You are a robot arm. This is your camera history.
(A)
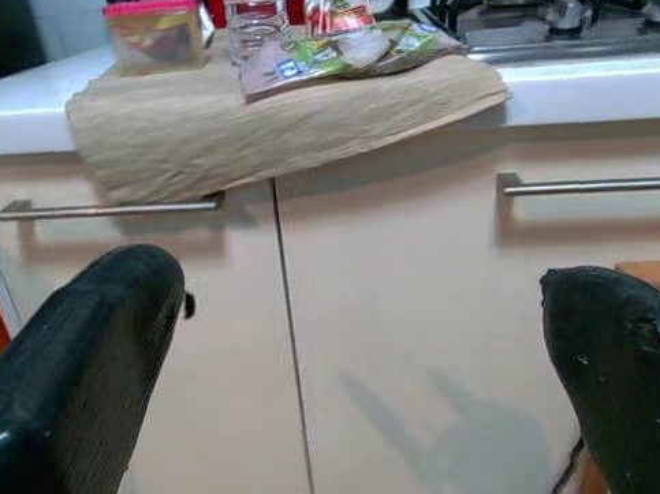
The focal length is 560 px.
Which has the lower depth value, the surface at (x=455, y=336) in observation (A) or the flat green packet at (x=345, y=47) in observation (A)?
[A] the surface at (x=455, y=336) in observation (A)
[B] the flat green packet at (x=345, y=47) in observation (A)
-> [B] the flat green packet at (x=345, y=47) in observation (A)
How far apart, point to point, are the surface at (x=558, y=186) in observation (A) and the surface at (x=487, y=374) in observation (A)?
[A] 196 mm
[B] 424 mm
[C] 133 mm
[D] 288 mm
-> [A] 196 mm
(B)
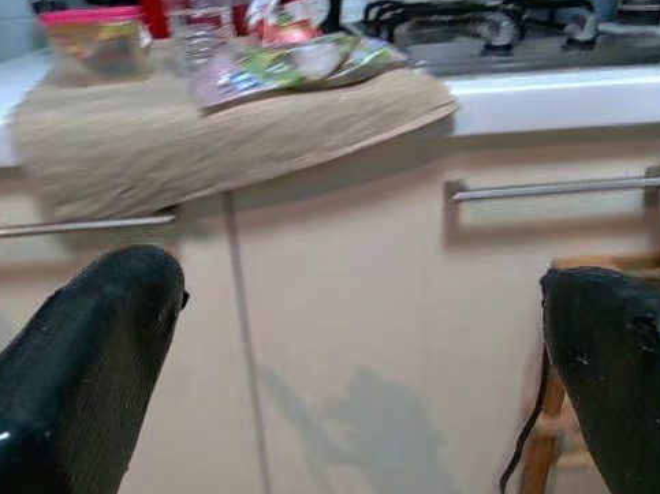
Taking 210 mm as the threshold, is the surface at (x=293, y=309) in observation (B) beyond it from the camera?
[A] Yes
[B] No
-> [A] Yes
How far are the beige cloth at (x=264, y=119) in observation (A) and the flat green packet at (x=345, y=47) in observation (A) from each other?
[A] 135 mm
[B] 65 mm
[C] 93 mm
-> [C] 93 mm
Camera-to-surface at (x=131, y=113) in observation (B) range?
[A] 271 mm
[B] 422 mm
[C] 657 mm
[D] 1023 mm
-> [B] 422 mm
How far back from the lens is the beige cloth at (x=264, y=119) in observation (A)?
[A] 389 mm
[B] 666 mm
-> [A] 389 mm
